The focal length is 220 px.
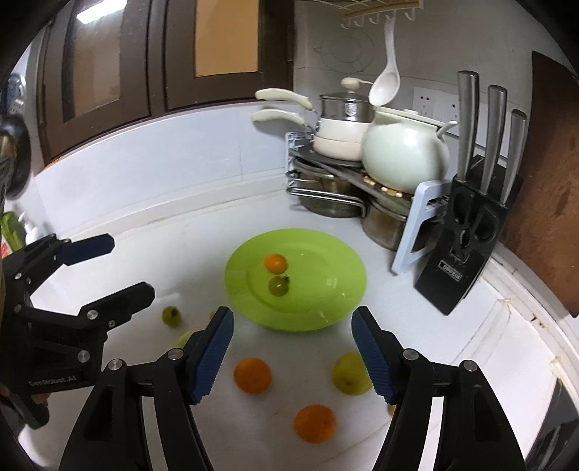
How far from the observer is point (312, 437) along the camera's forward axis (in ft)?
0.492

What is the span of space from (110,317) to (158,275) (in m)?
0.298

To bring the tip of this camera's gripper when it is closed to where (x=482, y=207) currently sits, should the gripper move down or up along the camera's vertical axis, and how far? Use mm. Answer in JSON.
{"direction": "up", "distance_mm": 83}

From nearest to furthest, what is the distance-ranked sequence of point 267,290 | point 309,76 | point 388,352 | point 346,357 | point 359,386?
point 388,352 < point 359,386 < point 346,357 < point 267,290 < point 309,76

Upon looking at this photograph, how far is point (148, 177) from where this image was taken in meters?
0.439

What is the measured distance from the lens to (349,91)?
0.392 metres

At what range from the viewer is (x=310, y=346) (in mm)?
261

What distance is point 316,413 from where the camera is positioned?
0.550ft

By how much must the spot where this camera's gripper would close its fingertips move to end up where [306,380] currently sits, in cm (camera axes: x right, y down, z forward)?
(1.4, 11.5, 9.6)

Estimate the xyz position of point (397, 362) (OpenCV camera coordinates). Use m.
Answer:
(0.039, 0.043, 0.070)

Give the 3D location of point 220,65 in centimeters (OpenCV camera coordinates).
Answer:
(-19.1, -48.2, 41.6)

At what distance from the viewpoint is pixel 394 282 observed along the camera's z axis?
13.72 inches

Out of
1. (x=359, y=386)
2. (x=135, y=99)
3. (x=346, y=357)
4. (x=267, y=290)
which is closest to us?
(x=359, y=386)

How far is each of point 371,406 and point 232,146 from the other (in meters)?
0.584

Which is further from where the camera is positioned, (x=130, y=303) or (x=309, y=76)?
(x=309, y=76)

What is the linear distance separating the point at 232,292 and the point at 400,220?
305 mm

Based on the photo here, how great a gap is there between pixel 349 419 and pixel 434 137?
15.03 inches

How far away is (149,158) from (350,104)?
46.5cm

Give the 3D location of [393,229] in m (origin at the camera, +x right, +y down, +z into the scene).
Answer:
(0.186, -0.036, 0.386)

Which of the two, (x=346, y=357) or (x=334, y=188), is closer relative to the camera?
(x=346, y=357)

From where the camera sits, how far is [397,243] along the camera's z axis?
0.398 metres

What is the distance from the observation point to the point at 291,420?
18.6 cm

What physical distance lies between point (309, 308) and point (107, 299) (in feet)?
0.825

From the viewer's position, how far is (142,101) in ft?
1.202

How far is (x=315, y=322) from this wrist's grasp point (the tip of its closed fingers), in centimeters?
15.5

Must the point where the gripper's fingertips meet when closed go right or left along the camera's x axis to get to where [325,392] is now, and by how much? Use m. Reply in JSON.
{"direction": "right", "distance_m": 0.036}

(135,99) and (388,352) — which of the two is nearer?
(388,352)
